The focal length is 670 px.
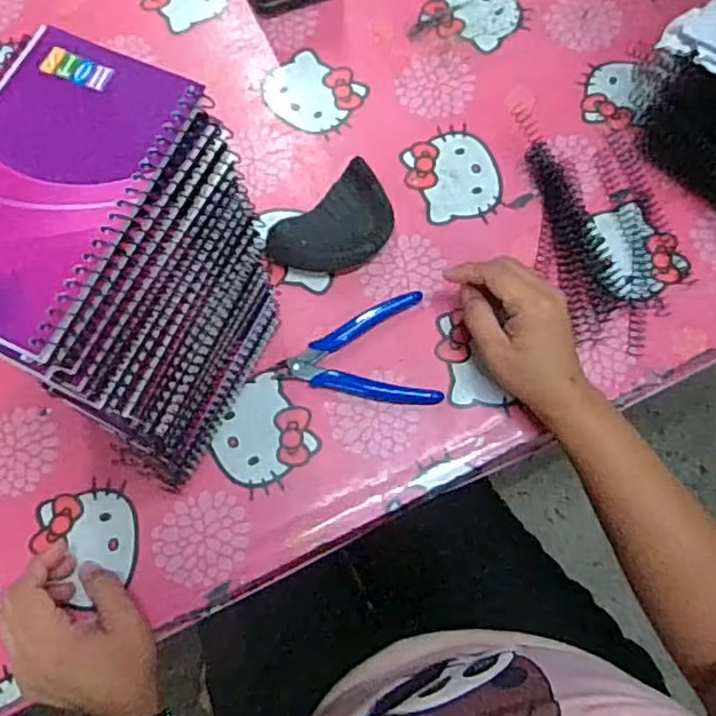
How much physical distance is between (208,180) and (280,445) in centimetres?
23.2

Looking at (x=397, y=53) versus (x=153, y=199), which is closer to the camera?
(x=153, y=199)

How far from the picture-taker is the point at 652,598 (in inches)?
17.02

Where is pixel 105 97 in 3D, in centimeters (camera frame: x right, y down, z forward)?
(-10.7, -11.0, 28.3)

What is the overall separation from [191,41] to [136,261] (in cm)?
38.9

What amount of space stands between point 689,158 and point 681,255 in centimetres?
7.9

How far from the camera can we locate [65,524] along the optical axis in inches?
18.55

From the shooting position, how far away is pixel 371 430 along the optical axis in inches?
19.25

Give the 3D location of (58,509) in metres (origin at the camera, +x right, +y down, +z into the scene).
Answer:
(-0.212, 0.108, 0.473)

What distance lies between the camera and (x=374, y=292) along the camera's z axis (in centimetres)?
51.9

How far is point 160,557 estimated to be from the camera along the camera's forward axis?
465 mm

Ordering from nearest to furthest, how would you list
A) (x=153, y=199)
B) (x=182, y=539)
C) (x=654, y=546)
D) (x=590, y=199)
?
(x=153, y=199), (x=654, y=546), (x=182, y=539), (x=590, y=199)

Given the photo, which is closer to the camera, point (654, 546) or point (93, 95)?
point (93, 95)

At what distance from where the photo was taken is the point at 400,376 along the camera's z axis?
498 millimetres

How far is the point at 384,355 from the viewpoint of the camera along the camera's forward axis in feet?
1.65

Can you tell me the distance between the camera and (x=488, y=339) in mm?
453

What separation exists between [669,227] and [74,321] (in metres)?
0.46

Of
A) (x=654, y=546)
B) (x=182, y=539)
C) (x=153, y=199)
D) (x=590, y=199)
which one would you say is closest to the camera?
(x=153, y=199)

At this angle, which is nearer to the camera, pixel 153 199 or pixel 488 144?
pixel 153 199

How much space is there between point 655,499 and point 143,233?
35.1 cm

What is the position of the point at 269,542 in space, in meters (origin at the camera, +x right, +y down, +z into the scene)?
(-0.063, 0.130, 0.470)

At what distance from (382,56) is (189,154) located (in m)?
0.35

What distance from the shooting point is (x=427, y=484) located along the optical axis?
1.579 ft
